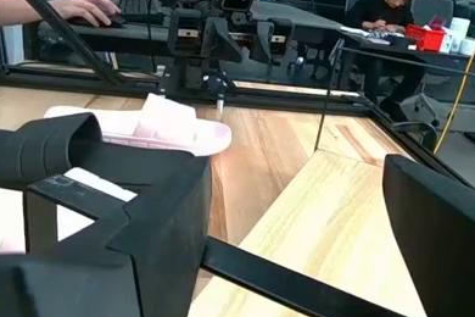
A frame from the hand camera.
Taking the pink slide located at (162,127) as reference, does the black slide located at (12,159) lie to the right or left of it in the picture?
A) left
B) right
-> A
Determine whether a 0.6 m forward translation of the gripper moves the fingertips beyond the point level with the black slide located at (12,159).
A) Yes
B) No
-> A
